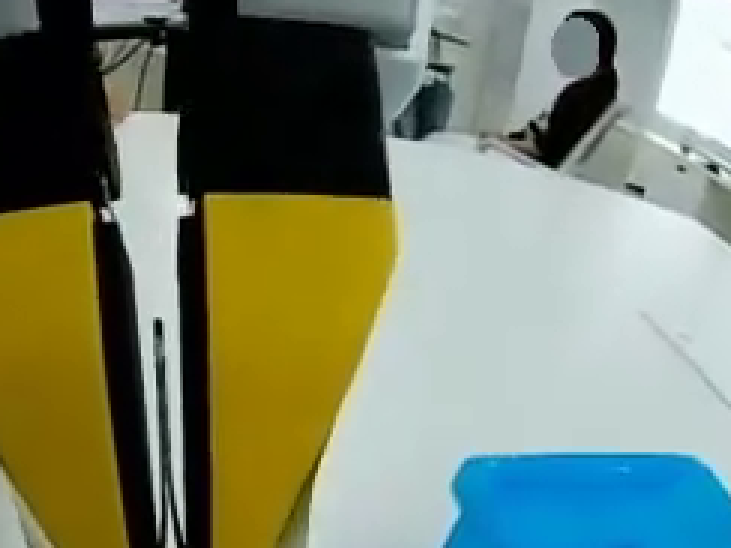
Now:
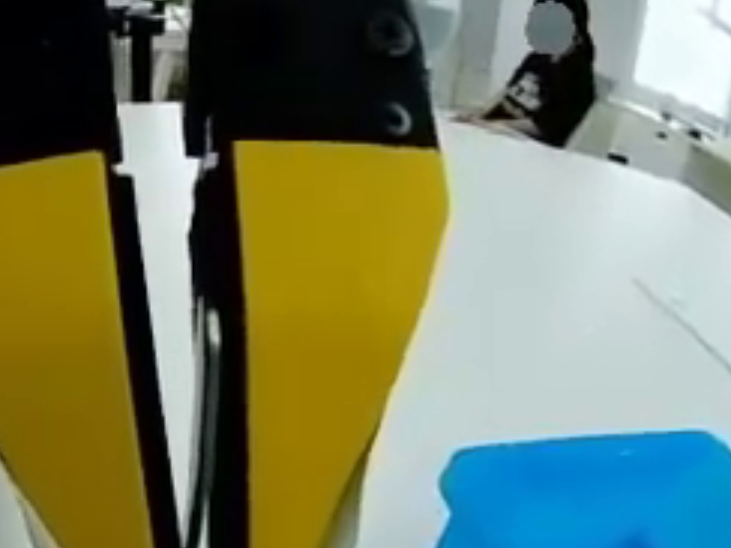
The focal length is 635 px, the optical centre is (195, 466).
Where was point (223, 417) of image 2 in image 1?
moved
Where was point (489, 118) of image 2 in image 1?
[512, 141]
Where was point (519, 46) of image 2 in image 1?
[545, 70]
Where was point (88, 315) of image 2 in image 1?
moved
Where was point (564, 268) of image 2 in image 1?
[575, 297]
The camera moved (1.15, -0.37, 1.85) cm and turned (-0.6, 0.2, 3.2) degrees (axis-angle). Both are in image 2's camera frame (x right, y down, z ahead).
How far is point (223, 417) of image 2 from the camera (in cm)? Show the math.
Same point in image 1: it moved, so can't triangulate
Depth ~ 5.7 cm
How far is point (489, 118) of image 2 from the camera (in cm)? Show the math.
Same point in image 1: (512, 141)
Lens distortion: too large to triangulate
Depth ~ 187.3 cm
